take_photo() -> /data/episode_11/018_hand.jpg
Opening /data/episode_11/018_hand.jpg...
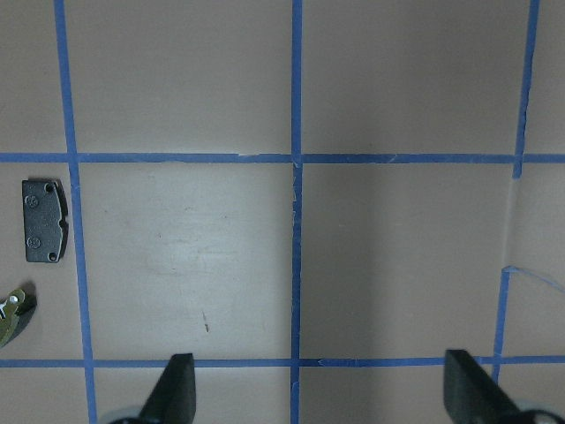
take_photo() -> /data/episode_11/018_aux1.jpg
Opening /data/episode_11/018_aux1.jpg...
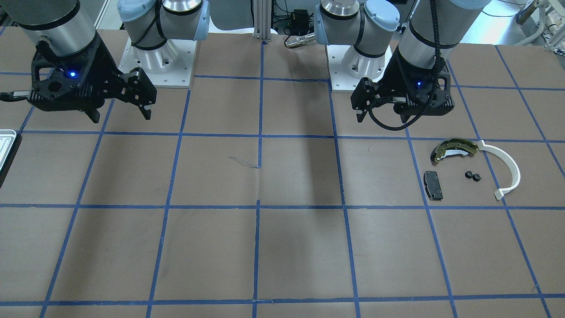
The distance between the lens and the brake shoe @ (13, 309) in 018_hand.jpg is 44.2 cm.
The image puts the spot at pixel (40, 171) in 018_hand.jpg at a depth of 44.0 cm.
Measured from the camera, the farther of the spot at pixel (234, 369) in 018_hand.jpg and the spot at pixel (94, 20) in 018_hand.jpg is the spot at pixel (234, 369) in 018_hand.jpg.
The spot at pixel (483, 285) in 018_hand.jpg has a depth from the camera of 47.2 cm.
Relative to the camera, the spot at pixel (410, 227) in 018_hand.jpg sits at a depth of 45.9 cm.
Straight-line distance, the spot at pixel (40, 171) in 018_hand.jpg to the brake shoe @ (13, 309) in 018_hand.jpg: 15.3 cm.
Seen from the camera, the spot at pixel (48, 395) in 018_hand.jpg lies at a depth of 48.5 cm.
